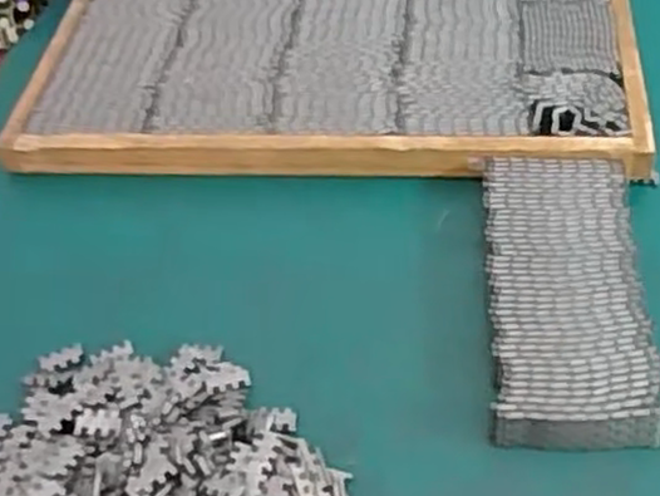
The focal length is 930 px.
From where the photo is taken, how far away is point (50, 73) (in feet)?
2.039

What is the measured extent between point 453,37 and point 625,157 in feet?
0.492

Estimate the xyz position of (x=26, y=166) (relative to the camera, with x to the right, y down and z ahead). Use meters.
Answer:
(-0.188, -0.051, 0.591)

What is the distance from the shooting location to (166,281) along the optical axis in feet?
1.863

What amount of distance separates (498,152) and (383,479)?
8.05 inches

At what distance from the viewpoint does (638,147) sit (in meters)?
0.529

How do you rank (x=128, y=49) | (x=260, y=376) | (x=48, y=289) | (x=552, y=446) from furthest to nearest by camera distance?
(x=128, y=49), (x=48, y=289), (x=260, y=376), (x=552, y=446)

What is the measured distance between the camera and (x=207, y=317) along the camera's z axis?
0.538 metres

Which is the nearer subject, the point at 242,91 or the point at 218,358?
the point at 218,358

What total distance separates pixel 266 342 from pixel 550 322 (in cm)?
15.2

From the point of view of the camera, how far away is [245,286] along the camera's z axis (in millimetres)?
555

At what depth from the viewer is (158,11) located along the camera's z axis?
65.6 cm

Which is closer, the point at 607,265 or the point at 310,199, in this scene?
the point at 607,265

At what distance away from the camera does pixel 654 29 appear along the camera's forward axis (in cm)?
60.7

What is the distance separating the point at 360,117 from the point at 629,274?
0.191 m

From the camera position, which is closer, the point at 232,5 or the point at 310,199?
the point at 310,199

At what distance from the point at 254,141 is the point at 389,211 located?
0.305ft

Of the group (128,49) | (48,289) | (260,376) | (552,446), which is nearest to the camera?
(552,446)

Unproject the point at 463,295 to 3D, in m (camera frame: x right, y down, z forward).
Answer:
(0.074, 0.026, 0.508)

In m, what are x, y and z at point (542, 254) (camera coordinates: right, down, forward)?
(0.114, 0.003, 0.492)

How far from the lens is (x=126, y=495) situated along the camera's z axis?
0.426 m

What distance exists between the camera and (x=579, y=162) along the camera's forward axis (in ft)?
1.738

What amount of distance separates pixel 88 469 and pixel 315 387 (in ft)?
0.377
